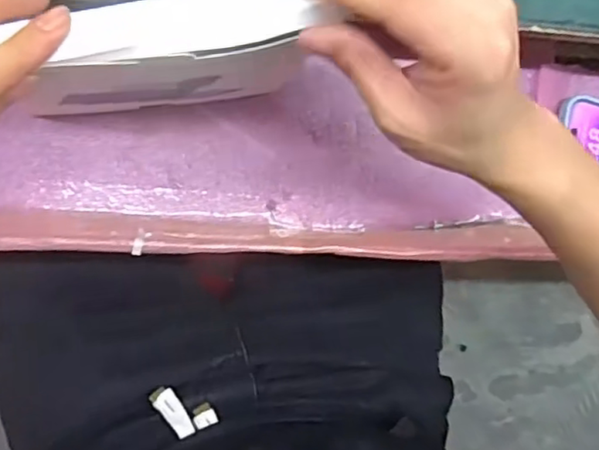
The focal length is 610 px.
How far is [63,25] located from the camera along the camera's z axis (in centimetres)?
23.8

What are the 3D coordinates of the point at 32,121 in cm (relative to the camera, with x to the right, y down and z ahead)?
(-18.9, -7.4, 40.4)

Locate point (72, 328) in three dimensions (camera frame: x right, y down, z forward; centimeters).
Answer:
(-18.3, 8.0, 47.6)

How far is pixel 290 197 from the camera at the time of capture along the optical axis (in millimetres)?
455

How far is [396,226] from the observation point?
482 millimetres

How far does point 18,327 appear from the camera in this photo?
475mm

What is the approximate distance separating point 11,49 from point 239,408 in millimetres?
320

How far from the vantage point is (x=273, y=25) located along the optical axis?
26.6 cm

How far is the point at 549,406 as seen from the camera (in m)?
1.352

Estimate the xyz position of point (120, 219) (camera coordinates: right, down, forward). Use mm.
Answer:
(-129, -6, 419)

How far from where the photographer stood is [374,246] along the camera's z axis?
430 millimetres

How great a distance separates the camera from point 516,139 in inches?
12.07

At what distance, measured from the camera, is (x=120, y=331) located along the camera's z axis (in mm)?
484

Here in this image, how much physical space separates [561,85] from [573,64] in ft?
0.073
